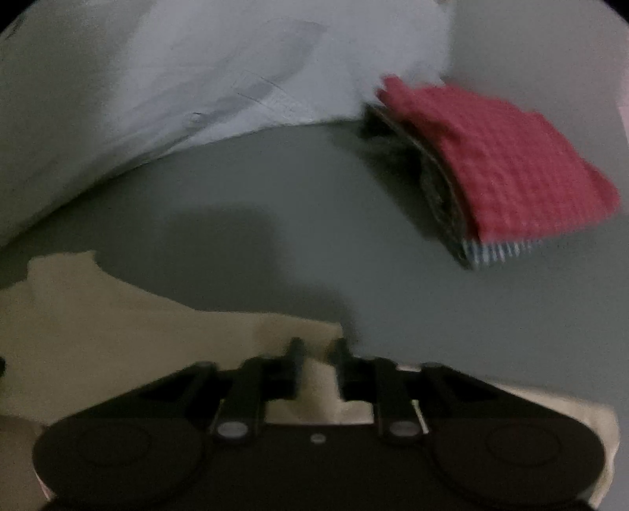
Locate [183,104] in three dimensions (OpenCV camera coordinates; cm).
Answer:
(-17.2, -21.0, 28.9)

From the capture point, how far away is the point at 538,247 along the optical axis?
0.213 m

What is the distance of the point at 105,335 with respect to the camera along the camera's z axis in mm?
168

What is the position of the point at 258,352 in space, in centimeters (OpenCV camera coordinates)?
(-3.6, 4.6, 16.1)

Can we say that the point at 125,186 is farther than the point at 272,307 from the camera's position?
Yes

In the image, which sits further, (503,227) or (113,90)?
(113,90)

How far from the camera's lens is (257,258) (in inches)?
8.36

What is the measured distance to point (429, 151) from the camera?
7.64 inches

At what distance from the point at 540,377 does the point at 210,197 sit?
1.033 ft

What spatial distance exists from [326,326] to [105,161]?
1.161ft

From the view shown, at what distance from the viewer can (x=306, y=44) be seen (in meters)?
0.295

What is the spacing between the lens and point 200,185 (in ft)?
0.931

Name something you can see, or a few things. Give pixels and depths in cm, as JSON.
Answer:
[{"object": "cream garment", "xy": [117, 337], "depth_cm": 16.7}]

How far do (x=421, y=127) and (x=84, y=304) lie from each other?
1.012 feet

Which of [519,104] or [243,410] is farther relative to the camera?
[519,104]

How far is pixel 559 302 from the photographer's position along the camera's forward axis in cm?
17.5

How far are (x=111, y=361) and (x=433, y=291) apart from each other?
0.228 meters

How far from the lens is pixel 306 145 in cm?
33.0
